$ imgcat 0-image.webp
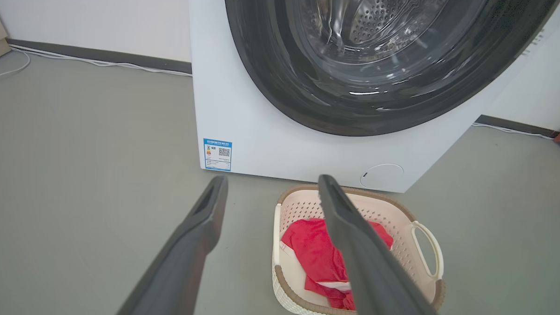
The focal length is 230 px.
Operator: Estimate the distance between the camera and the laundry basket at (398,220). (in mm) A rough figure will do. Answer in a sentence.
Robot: The laundry basket at (398,220) sits 518 millimetres from the camera.
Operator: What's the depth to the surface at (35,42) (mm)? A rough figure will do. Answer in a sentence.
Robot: The z-distance from the camera to the surface at (35,42) is 1179 millimetres.
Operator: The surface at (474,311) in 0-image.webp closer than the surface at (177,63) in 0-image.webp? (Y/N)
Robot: Y
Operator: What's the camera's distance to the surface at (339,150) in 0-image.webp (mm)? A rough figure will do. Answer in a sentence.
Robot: The estimated depth of the surface at (339,150) in 0-image.webp from the camera is 628 millimetres.
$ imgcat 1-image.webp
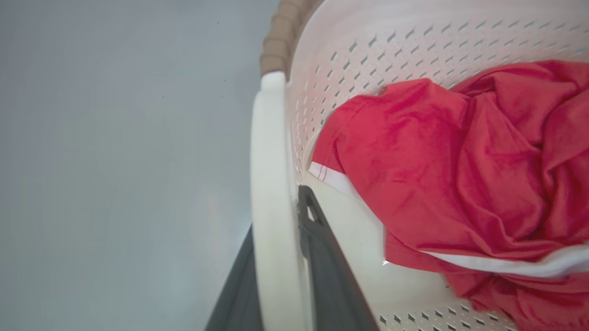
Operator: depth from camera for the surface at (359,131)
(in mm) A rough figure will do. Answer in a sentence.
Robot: From the lens, the surface at (359,131) is about 178 millimetres away.
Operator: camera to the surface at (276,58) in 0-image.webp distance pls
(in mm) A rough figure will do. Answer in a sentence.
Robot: The camera is separated from the surface at (276,58) in 0-image.webp by 441 millimetres.
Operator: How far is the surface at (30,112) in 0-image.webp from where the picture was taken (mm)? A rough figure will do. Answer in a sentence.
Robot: The surface at (30,112) in 0-image.webp is at a depth of 781 millimetres.
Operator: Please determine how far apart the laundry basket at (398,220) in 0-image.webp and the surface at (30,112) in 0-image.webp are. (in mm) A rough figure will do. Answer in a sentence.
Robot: A straight line from the laundry basket at (398,220) in 0-image.webp to the surface at (30,112) in 0-image.webp would be 1258 millimetres long.
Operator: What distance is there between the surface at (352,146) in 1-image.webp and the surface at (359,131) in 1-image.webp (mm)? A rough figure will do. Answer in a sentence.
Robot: The distance of the surface at (352,146) in 1-image.webp from the surface at (359,131) in 1-image.webp is about 13 millimetres.
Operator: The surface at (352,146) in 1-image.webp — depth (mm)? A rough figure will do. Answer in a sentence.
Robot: The z-distance from the camera to the surface at (352,146) in 1-image.webp is 179 millimetres.
